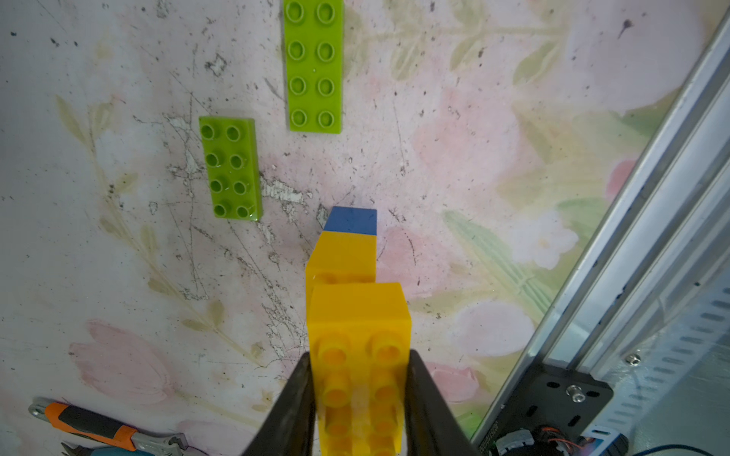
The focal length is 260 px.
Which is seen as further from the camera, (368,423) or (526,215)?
(526,215)

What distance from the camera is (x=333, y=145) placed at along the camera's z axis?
0.169m

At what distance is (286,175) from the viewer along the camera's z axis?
17.8 cm

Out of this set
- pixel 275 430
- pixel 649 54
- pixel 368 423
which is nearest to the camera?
pixel 275 430

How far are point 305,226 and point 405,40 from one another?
0.128m

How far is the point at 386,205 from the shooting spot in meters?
0.181

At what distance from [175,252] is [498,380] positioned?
302 mm

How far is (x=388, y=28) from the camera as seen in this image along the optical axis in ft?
0.472

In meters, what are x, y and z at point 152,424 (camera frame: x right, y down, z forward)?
(-0.242, 0.222, 0.299)

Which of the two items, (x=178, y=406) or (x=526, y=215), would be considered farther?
(x=178, y=406)

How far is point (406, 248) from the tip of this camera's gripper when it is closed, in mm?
108

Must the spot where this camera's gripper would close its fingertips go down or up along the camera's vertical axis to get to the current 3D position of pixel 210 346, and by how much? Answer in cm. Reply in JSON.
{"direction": "down", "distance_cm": 6.1}

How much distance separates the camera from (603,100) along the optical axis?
0.149 metres

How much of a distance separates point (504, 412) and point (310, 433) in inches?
9.66

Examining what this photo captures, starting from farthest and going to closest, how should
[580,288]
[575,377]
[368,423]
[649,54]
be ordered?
[575,377] → [580,288] → [649,54] → [368,423]

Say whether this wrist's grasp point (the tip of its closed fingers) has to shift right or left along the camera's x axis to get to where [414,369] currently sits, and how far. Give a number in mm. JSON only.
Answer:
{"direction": "right", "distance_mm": 17}

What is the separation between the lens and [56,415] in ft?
0.929

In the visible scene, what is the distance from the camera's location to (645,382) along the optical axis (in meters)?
0.219

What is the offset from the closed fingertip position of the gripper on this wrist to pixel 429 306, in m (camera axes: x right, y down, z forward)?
(0.058, 0.014, 0.116)

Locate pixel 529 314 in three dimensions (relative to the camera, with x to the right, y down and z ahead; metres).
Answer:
(0.137, 0.070, 0.207)

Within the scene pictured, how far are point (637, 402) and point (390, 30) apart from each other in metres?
0.351

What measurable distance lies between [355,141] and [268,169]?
6.3 centimetres

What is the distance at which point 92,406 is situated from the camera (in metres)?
0.294

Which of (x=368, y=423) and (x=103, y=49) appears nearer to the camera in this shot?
(x=368, y=423)

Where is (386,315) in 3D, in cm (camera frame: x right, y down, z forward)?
(0.8, 2.6, 7.8)

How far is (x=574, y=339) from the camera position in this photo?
0.213 m
